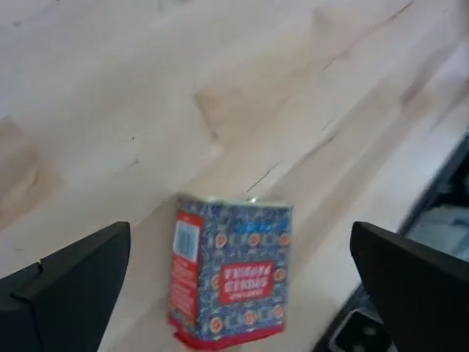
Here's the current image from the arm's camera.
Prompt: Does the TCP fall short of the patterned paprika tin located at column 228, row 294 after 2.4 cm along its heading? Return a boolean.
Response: true

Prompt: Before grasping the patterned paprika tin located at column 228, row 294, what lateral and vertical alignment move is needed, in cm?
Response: left by 0.3 and down by 6.2

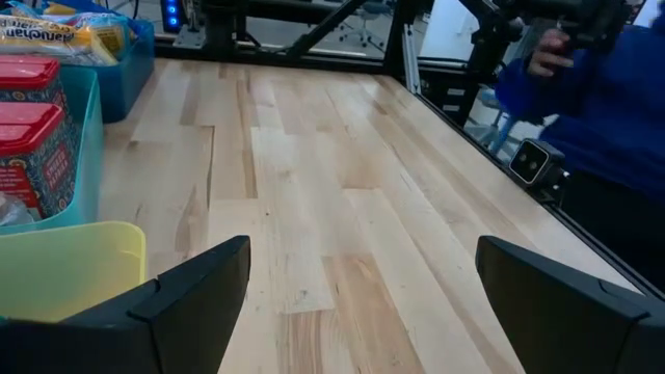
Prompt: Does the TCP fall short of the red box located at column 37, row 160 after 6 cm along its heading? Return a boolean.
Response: true

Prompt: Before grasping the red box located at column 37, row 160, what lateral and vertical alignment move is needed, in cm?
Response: left by 20.0 and up by 0.1

